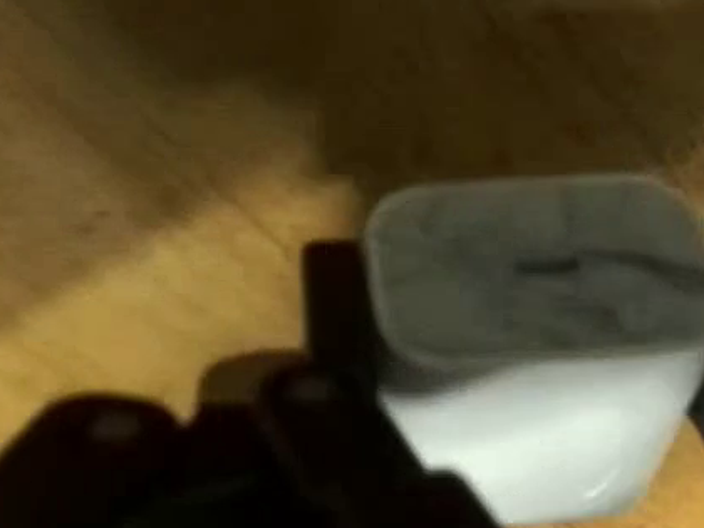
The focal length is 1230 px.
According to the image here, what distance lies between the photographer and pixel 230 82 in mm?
181

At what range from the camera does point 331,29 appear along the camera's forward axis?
0.18 meters

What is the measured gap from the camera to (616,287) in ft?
0.48

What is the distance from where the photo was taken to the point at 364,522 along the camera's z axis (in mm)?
94

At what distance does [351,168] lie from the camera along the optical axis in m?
0.19

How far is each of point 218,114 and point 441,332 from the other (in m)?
0.06

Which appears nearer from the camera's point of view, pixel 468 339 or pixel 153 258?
pixel 468 339

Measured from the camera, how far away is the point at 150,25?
0.571ft

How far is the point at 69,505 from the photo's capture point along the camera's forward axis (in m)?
0.10

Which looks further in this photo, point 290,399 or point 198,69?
point 198,69

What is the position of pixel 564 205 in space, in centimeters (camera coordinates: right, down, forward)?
(2.6, -0.7, 15.2)

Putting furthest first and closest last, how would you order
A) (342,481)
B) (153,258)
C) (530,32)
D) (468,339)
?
(153,258) → (530,32) → (468,339) → (342,481)

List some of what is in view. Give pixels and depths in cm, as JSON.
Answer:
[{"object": "adapter", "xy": [533, 403], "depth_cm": 14.6}]

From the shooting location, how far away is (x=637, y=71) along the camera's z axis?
18.3 centimetres

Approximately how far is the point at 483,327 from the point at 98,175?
0.08m

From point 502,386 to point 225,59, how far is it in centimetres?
6.7

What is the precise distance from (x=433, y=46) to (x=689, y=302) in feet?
0.19

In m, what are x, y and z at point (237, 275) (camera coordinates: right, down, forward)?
(-0.019, 0.002, 0.205)
